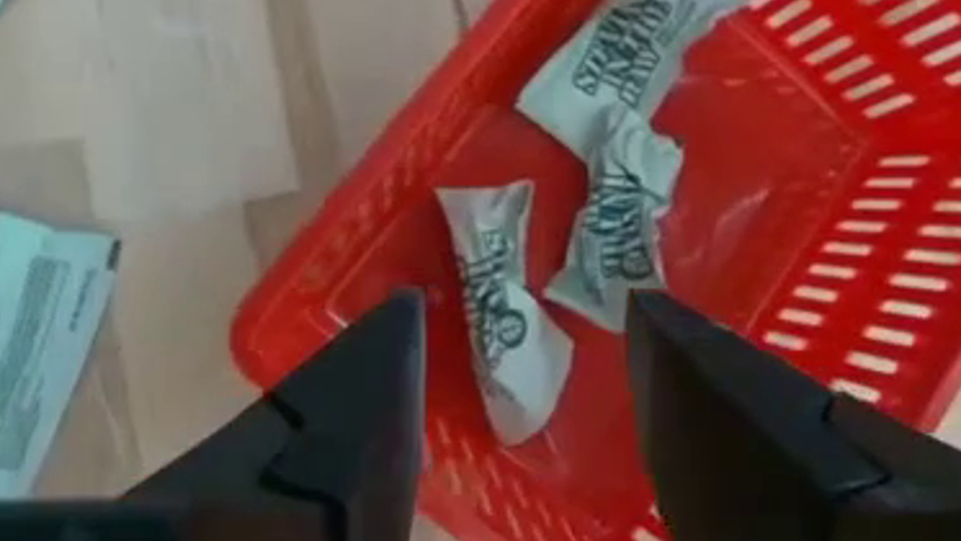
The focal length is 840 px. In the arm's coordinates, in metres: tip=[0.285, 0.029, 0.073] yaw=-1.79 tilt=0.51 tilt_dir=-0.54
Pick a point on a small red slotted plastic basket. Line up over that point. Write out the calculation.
Small red slotted plastic basket: at (933, 145)
Going straight down, the gripper lands at: (451, 316)
Error right in the picture: about 0.117 m
Error up in the picture: about 0.040 m
Picture right, in the arm's axes = (cos(yaw), sin(yaw)) = (cos(-1.79), sin(-1.79)) = (-0.217, -0.976)
Picture up, in the arm's axes = (-sin(yaw), cos(yaw)) = (0.976, -0.217)
Move = error right * picture right + error up * picture up = 0.117 * (-0.217, -0.976) + 0.040 * (0.976, -0.217) = (0.014, -0.123) m
Target = tip + move = (0.285, 0.029) + (0.014, -0.123) = (0.299, -0.094) m
Length of the move = sqrt(0.014^2 + (-0.123)^2) = 0.124 m
Lined up to begin with (within 0.02 m)? 0.124 >= 0.02, so no
